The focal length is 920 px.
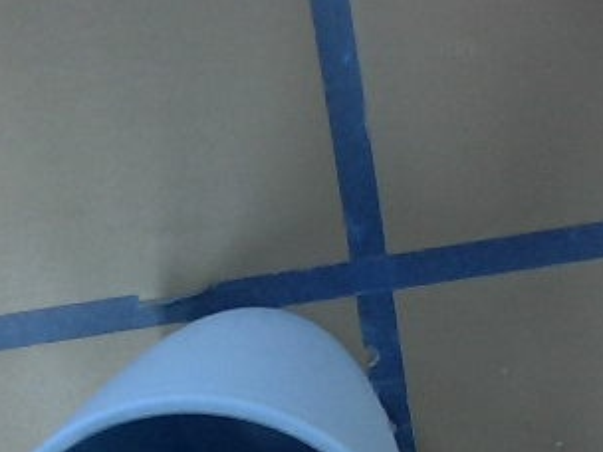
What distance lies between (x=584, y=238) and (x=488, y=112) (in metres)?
0.040

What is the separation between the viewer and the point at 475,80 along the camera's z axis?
0.220 m

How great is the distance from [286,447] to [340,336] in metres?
0.033

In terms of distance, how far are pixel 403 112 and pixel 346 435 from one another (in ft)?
0.306

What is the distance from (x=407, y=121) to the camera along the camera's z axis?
22.3cm

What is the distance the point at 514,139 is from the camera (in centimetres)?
22.2

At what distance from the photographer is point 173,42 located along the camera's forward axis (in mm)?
221

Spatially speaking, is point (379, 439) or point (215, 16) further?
point (215, 16)

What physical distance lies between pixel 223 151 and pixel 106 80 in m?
0.032

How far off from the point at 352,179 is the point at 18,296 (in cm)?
9.0

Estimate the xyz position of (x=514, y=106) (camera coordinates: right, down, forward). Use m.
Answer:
(0.051, -0.028, 0.221)

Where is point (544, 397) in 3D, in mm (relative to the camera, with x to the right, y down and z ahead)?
(63, 45, 235)

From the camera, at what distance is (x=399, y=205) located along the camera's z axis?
227mm

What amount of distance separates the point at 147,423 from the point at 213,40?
95mm

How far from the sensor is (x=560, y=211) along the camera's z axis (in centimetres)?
22.5

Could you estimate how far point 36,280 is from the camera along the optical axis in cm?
23.4

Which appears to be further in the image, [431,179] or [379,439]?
[431,179]

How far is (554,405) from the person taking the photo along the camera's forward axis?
0.772 ft

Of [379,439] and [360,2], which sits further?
[360,2]

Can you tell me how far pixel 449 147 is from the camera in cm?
22.3

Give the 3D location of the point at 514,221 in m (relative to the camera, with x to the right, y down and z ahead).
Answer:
(0.052, -0.001, 0.226)
